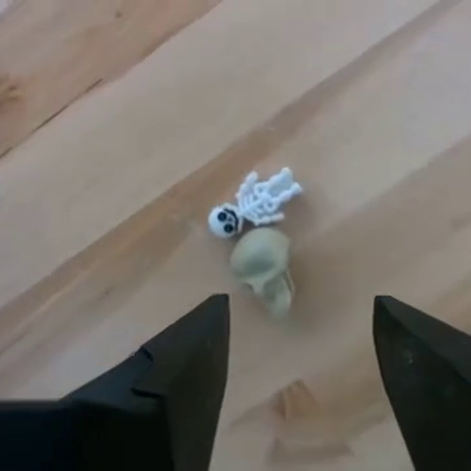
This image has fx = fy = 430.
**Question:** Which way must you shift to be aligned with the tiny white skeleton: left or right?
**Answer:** left

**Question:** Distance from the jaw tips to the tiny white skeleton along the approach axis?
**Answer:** 5.0 centimetres

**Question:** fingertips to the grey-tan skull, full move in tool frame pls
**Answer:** 1.1 centimetres to the left; 0.1 centimetres up; 4.3 centimetres forward

